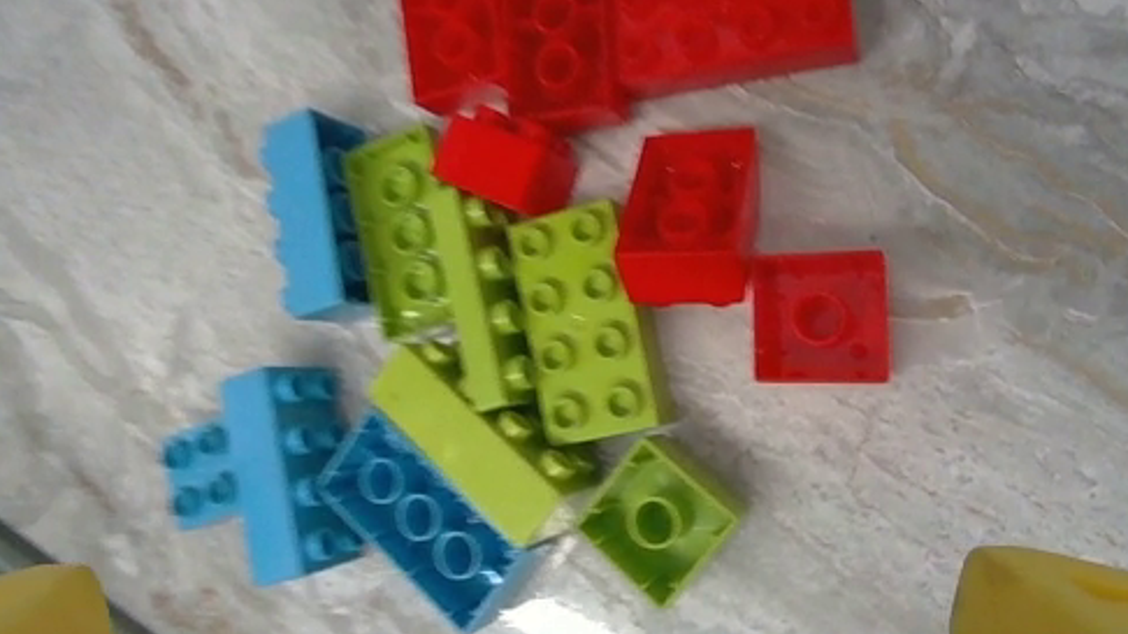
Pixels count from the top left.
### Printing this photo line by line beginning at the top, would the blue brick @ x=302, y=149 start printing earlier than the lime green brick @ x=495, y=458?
Yes.

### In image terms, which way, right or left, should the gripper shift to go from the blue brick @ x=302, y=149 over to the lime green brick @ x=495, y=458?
Right.

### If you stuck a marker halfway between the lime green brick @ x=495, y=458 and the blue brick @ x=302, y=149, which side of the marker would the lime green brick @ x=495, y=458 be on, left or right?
Right.

